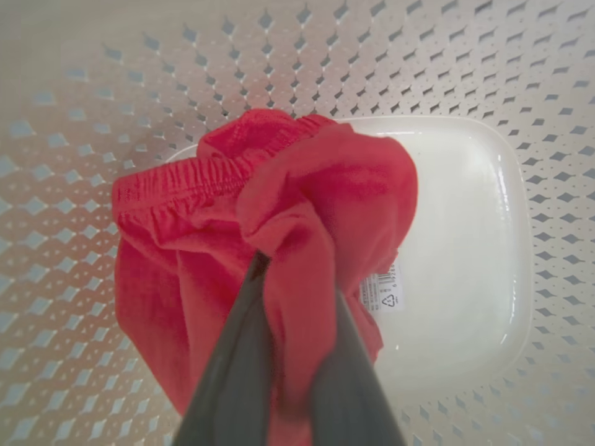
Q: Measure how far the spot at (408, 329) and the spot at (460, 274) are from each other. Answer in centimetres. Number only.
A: 5.4
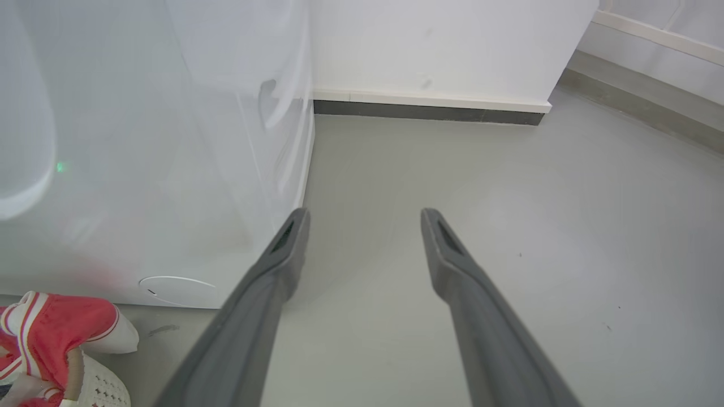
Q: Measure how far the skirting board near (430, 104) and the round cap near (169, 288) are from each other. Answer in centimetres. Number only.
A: 74.5
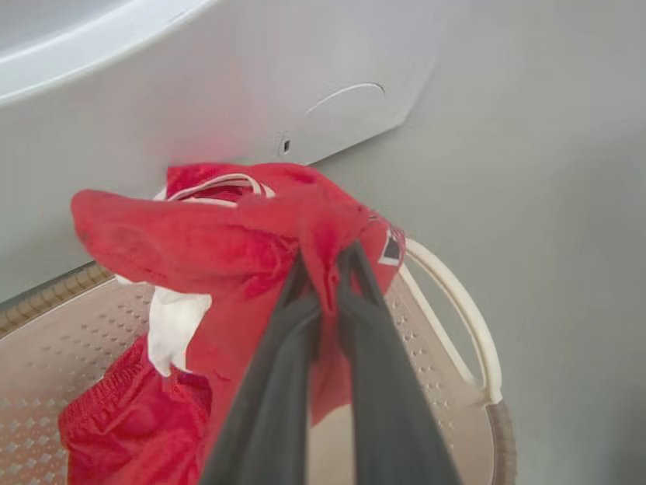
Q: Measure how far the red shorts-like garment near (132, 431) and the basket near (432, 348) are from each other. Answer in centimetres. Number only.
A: 22.2
